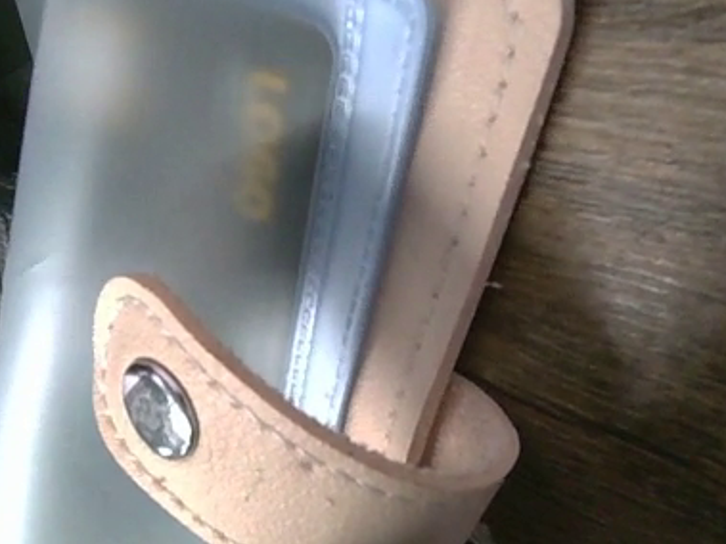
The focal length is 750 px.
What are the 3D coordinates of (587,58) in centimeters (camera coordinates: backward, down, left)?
(-5.9, -1.7, -1.7)

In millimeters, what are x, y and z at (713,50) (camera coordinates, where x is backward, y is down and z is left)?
(-53, -15, -25)

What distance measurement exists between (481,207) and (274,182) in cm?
2.2

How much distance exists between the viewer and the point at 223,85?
72mm

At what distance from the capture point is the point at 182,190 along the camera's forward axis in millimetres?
75

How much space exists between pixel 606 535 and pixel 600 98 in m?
0.042

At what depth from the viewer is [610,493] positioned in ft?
0.230

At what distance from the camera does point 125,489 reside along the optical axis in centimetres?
8.9

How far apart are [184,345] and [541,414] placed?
1.37 inches

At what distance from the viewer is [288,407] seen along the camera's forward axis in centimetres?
6.5

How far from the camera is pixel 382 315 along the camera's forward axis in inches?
2.96

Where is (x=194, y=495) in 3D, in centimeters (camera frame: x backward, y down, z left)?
(-7.1, 2.2, 1.6)

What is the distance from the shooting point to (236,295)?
0.080m

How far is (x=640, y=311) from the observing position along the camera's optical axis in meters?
0.062

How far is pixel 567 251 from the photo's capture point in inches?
2.57

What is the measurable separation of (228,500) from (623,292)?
0.040 metres

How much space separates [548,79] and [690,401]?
0.029 metres
